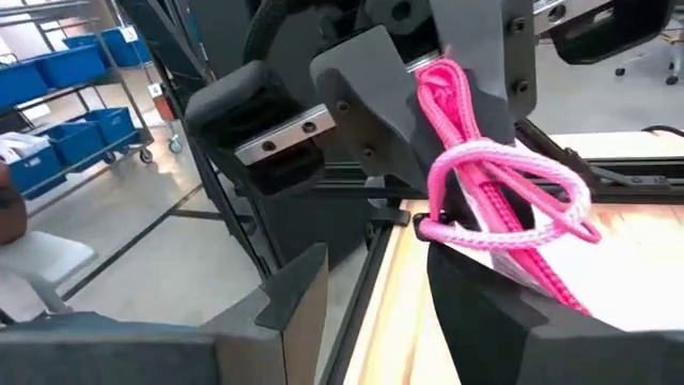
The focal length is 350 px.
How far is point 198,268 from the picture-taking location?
1820 millimetres

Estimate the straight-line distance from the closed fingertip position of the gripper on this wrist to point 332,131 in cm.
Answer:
6.7

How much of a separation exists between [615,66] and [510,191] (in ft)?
13.533

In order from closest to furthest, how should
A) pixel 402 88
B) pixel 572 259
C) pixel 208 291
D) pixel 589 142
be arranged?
pixel 402 88 < pixel 572 259 < pixel 589 142 < pixel 208 291

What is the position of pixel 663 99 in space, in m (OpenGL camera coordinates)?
(2.314, 0.688, -2.469)

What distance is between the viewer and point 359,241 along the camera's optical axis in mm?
1631

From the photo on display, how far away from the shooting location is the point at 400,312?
1.092 feet

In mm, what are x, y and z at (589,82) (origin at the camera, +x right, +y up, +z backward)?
(2153, 981, -2982)

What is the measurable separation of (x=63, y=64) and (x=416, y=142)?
3407 mm

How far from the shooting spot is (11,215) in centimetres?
63.6

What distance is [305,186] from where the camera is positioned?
0.172 meters

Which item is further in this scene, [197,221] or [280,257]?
[197,221]

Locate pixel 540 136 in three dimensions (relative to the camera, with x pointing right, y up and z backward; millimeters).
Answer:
(222, 66, -385)

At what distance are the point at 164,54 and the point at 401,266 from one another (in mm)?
418

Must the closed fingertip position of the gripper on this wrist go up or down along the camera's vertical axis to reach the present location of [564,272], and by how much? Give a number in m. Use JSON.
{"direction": "down", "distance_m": 0.056}

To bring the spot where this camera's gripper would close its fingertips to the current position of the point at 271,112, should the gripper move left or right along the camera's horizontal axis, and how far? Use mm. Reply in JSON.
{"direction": "left", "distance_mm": 41}

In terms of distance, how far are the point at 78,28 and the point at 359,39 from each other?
3793 mm

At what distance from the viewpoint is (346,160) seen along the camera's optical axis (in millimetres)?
585

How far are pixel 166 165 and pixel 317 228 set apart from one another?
2.358 metres

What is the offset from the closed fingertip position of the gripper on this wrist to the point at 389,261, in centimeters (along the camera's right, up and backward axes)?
(4.2, -5.7, -28.2)

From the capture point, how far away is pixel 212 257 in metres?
1.884

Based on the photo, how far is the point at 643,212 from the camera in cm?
37.5

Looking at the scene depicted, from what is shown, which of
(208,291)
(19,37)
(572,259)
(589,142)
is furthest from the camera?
(19,37)

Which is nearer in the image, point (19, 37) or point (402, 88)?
point (402, 88)

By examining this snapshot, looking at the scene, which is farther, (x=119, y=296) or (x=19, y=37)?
(x=19, y=37)

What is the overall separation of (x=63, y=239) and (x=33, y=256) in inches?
2.11

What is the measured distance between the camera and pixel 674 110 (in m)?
2.310
